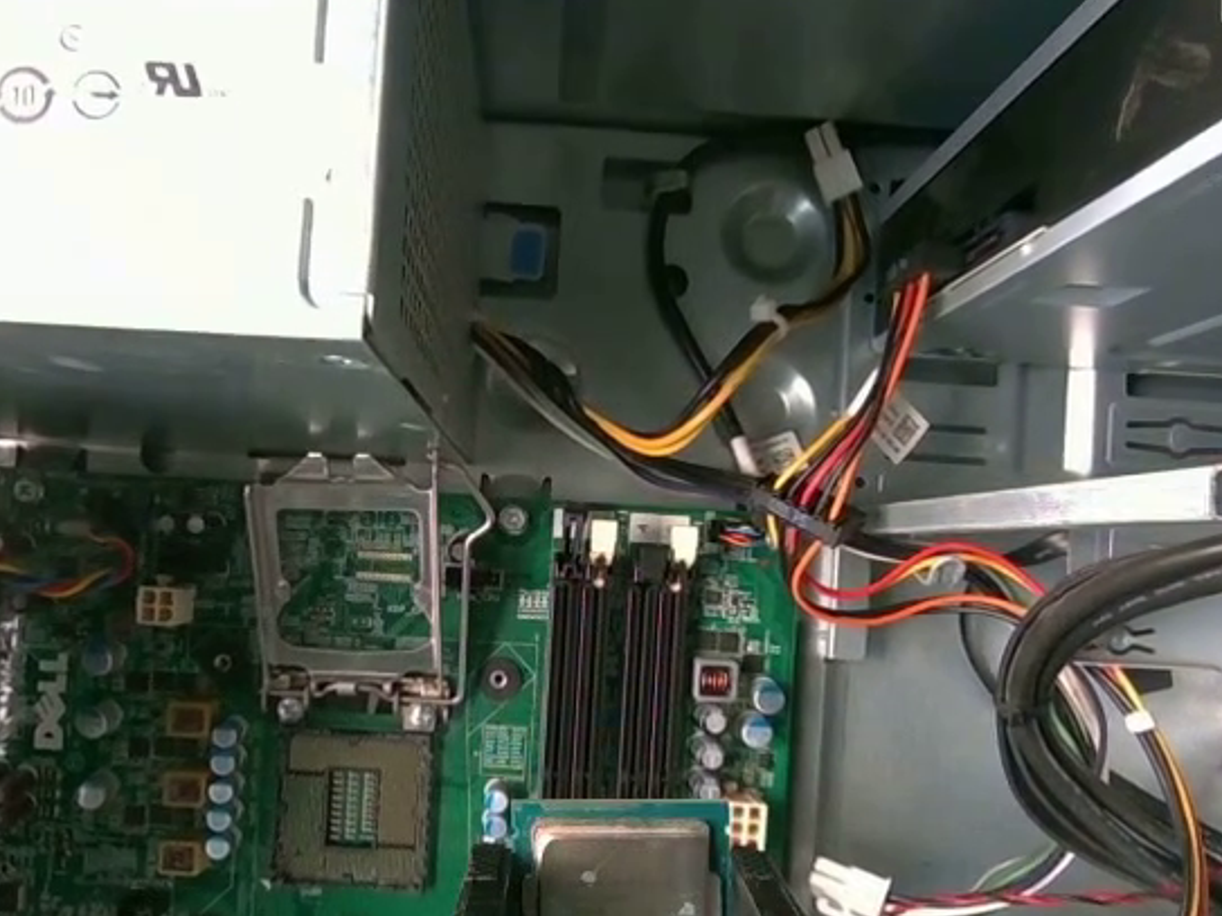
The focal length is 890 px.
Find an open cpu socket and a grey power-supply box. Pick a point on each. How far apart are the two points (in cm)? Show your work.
Open cpu socket: pixel (361, 811), depth ≈ 24.0 cm
Grey power-supply box: pixel (88, 172), depth ≈ 10.0 cm
Difference across the image ≈ 11.5 cm
Depth difference = 24.0 - 10.0 = 14.0 cm
Distance = √(difference across the image² + depth difference²) = √(11.5² + 14.0²) = 18.1 cm
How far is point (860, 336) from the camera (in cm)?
24.9
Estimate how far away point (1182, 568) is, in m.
0.164
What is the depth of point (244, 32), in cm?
10.1
